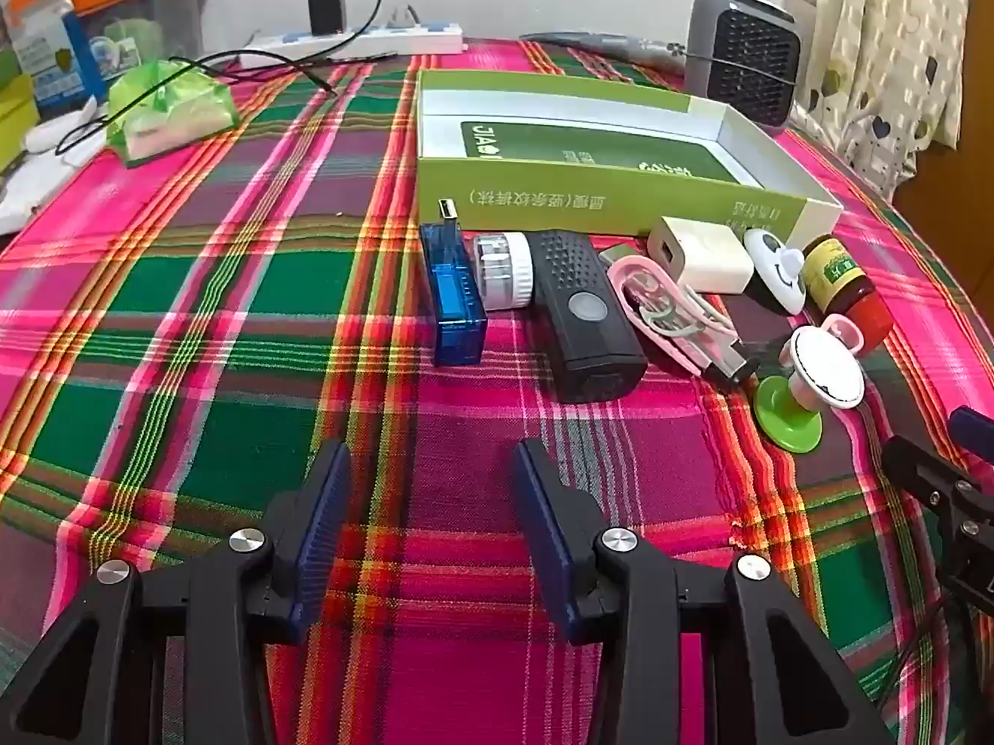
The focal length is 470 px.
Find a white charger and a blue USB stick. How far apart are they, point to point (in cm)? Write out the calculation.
White charger: pixel (704, 253), depth: about 16.2 cm
Blue USB stick: pixel (454, 304), depth: about 14.0 cm
Difference across the image: about 10.5 cm
Depth difference = 16.2 - 14.0 = 2.2 cm
Distance = sqrt(difference across the image^2 + depth difference^2) = sqrt(10.5^2 + 2.2^2) = 10.7 cm
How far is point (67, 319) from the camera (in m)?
0.166
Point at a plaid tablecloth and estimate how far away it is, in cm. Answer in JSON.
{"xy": [251, 348], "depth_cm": 15.5}
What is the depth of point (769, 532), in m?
0.103
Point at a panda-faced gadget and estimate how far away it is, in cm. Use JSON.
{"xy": [774, 273], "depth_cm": 15.7}
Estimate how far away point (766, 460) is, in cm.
11.8
